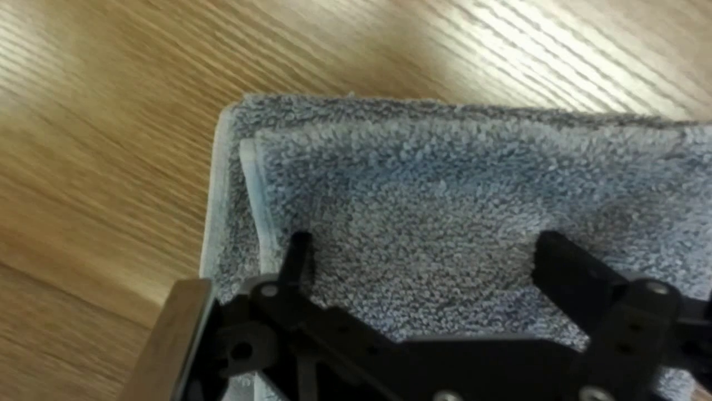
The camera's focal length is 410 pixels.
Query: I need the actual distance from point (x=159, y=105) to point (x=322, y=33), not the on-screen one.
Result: The distance is about 3 in.
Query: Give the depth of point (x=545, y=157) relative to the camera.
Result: It's roughly 6 in from the lens.
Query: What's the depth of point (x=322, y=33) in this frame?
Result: 6 in or so.
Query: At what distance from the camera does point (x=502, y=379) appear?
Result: It's about 3 in away.
